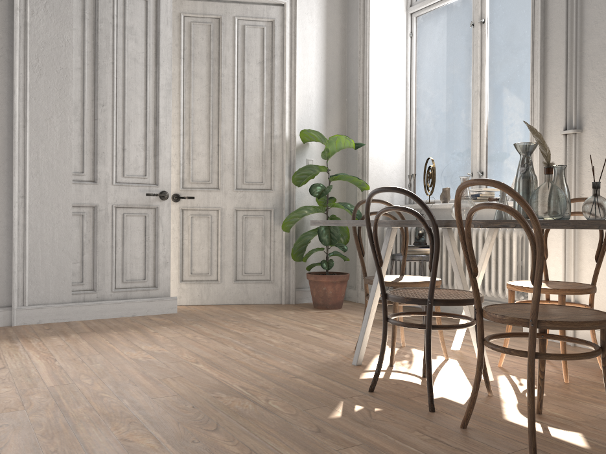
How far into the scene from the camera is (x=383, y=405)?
2.42 meters

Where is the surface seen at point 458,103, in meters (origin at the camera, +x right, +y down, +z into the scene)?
(1.40, -1.11, 5.16)

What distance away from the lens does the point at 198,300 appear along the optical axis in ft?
17.4

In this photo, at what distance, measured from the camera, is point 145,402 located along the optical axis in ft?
7.98

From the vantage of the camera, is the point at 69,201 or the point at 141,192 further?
the point at 141,192

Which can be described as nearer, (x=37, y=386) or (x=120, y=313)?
(x=37, y=386)

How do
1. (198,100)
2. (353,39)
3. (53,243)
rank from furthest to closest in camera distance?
(353,39) > (198,100) > (53,243)

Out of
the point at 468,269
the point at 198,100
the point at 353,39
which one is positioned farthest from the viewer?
the point at 353,39

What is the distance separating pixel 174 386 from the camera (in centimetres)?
266

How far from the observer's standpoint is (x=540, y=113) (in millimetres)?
3822

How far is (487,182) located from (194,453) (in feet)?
4.31

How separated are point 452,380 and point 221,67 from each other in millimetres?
3660

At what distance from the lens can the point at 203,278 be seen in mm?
5318

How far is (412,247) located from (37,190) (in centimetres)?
287

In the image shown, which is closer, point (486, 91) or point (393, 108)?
point (486, 91)

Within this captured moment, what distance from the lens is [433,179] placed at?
5.04 meters

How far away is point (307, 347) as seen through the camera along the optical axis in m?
3.53

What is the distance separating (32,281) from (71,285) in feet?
0.92

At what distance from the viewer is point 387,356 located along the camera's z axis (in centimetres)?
330

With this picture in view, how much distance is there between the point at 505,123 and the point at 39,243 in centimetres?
378

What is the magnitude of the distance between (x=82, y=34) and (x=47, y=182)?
120cm

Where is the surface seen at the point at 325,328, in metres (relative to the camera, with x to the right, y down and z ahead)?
(0.16, 0.74, 4.19)

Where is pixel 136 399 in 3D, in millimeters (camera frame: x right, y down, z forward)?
(-716, 741, 2474)
